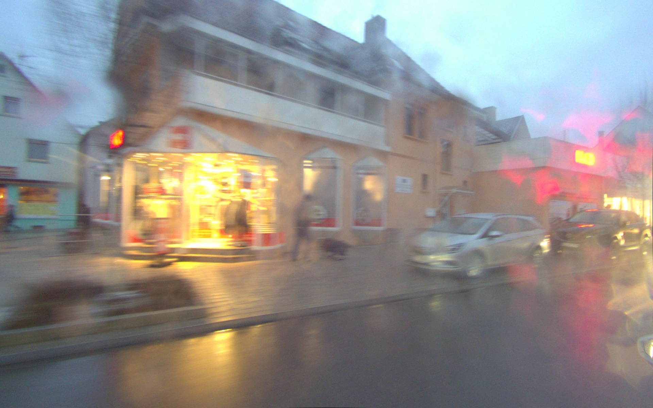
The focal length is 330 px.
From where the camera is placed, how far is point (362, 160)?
13304mm

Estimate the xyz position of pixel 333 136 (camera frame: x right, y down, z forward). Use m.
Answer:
(0.18, -2.48, 12.32)

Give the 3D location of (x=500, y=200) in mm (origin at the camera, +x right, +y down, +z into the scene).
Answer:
(9323, -291, 18248)

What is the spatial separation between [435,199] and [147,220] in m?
13.0

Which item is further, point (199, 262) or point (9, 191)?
point (9, 191)

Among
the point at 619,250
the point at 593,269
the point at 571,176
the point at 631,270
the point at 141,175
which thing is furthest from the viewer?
the point at 571,176

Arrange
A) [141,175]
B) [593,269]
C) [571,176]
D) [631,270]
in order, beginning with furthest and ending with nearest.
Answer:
[571,176] > [593,269] > [141,175] > [631,270]

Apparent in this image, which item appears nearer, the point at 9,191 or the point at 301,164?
the point at 301,164

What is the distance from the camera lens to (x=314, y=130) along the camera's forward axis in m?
11.8

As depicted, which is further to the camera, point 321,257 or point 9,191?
point 9,191

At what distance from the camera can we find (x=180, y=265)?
8435mm

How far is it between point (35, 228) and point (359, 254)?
22719mm

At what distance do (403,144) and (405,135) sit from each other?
0.45 metres

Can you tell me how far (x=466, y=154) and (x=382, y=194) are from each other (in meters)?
8.92

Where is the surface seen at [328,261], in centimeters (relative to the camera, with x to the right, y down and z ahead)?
(-2, 147, 924)

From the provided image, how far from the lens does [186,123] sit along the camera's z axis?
353 inches

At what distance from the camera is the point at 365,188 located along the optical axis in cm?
1316

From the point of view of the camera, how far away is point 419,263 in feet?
25.9

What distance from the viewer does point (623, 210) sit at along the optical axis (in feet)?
73.7

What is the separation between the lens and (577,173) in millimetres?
18807

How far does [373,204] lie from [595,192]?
15.6 metres

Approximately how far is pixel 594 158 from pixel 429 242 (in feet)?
58.7

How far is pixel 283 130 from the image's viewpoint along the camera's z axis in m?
11.1
